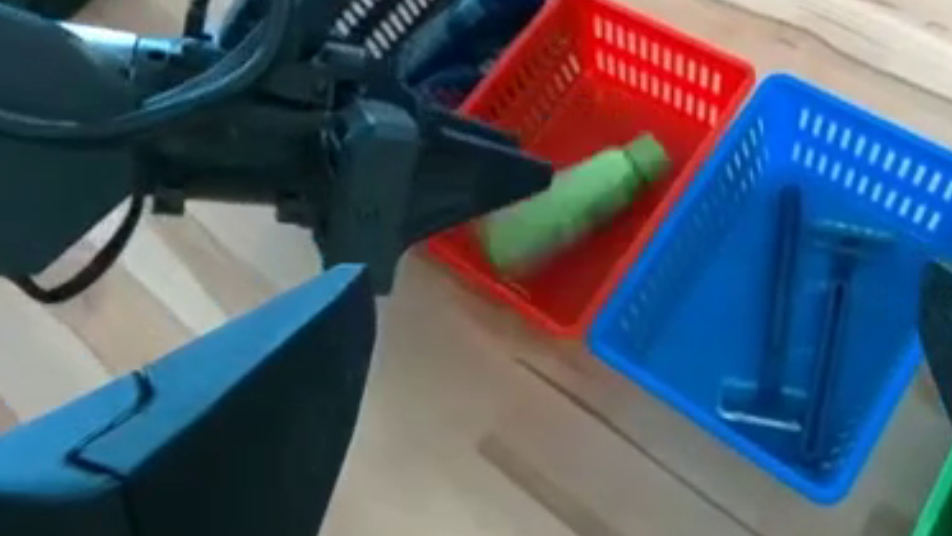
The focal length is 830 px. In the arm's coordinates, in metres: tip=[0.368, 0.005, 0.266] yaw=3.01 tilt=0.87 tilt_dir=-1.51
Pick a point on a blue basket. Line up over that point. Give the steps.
Blue basket: pixel (848, 287)
Spot straight below the gripper: (766, 520)
Error right in the image ≈ 0.046 m
Error up in the image ≈ 0.099 m
Image right, in the arm's axes = (cos(yaw), sin(yaw)) = (cos(3.01), sin(3.01)) = (-0.991, 0.131)
Image up, in the arm's axes = (-sin(yaw), cos(yaw)) = (-0.131, -0.991)
Move = error right · image right + error up · image up = 0.046 · (-0.991, 0.131) + 0.099 · (-0.131, -0.991) = (-0.059, -0.092) m
Goal = tip + move = (0.368, 0.005) + (-0.059, -0.092) = (0.309, -0.087) m
Length of the move = √((-0.059)² + (-0.092)²) = 0.109 m
Lined up before the move (within 0.02 m)? 0.109 ≥ 0.02, so no
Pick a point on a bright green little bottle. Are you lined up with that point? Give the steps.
Bright green little bottle: pixel (572, 205)
Spot straight below the gripper: (766, 520)
Error right in the image ≈ -0.072 m
Error up in the image ≈ 0.129 m
Image right, in the arm's axes = (cos(yaw), sin(yaw)) = (cos(3.01), sin(3.01)) = (-0.991, 0.131)
Image up, in the arm's axes = (-sin(yaw), cos(yaw)) = (-0.131, -0.991)
Move = error right · image right + error up · image up = -0.072 · (-0.991, 0.131) + 0.129 · (-0.131, -0.991) = (0.054, -0.137) m
Goal = tip + move = (0.368, 0.005) + (0.054, -0.137) = (0.422, -0.132) m
Length of the move = √(0.054² + (-0.137)²) = 0.147 m
Lined up (within 0.02 m)? 0.147 ≥ 0.02, so no
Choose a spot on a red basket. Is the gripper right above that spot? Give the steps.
Red basket: pixel (657, 57)
Spot straight below the gripper: (766, 520)
Error right in the image ≈ -0.032 m
Error up in the image ≈ 0.213 m
Image right, in the arm's axes = (cos(yaw), sin(yaw)) = (cos(3.01), sin(3.01)) = (-0.991, 0.131)
Image up, in the arm's axes = (-sin(yaw), cos(yaw)) = (-0.131, -0.991)
Move = error right · image right + error up · image up = -0.032 · (-0.991, 0.131) + 0.213 · (-0.131, -0.991) = (0.004, -0.215) m
Goal = tip + move = (0.368, 0.005) + (0.004, -0.215) = (0.372, -0.210) m
Length of the move = √(0.004² + (-0.215)²) = 0.215 m
Lined up (within 0.02 m)? 0.215 ≥ 0.02, so no
